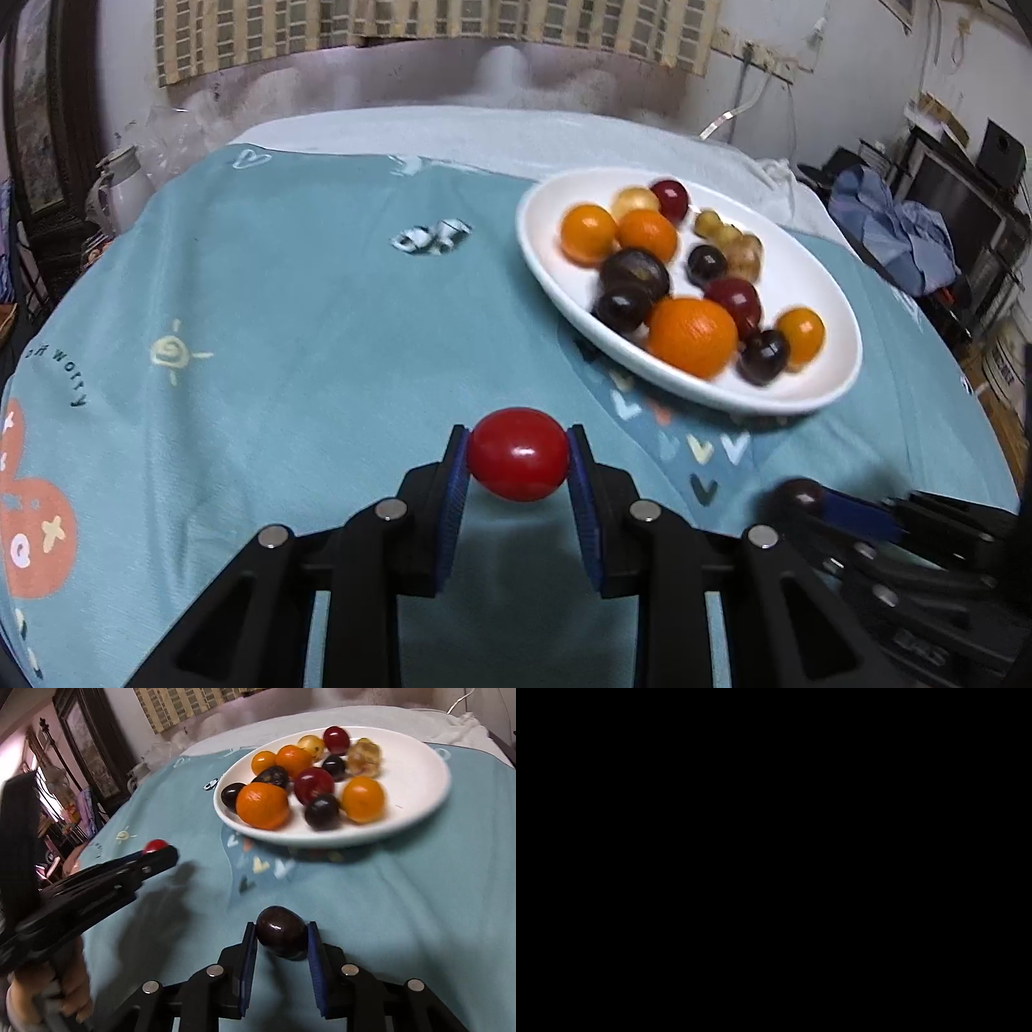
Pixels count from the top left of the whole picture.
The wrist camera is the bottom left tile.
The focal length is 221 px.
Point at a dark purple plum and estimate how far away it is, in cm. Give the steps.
Position in the image: (281, 931)
Opposite edges: (276, 956), (289, 909)
Apparent size = sqrt((289 - 276)**2 + (956 - 909)**2) = 49 px
Real size ~ 2.7 cm
Distance from the camera = focal length * real size / apparent size = 221 * 2.7 / 49 = 12.2 cm
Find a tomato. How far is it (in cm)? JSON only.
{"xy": [156, 845], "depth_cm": 16.8}
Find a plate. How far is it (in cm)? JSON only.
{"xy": [418, 782], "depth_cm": 17.9}
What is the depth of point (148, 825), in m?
0.31
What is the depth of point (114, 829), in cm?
35.4
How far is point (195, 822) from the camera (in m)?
0.26
